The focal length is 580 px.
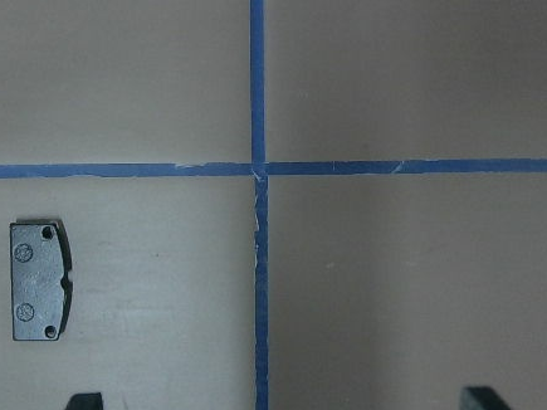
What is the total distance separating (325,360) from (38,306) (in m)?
0.220

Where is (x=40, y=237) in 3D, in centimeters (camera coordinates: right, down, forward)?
(-17.1, 2.4, 41.9)

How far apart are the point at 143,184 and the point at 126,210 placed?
0.079 feet

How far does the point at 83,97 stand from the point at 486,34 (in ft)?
0.985

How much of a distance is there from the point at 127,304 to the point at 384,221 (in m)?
0.204

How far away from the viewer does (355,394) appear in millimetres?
457

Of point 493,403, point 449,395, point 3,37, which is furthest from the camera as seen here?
point 449,395

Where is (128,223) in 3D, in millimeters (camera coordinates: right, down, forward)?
(-109, 14, 434)

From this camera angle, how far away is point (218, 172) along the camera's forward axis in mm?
434

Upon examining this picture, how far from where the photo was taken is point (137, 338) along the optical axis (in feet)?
1.454

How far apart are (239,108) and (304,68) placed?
2.23 inches

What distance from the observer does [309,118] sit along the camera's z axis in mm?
434

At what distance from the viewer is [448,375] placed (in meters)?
0.460

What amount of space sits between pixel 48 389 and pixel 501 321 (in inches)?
13.82

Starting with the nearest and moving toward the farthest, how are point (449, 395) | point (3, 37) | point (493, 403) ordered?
point (493, 403) < point (3, 37) < point (449, 395)

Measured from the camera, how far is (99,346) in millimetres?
442

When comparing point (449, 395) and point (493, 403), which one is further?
point (449, 395)

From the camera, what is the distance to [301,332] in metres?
0.450

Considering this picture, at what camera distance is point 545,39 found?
437mm

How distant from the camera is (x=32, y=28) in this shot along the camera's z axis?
416mm

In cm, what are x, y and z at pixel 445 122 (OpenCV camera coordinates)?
(12.7, -6.1, 43.9)
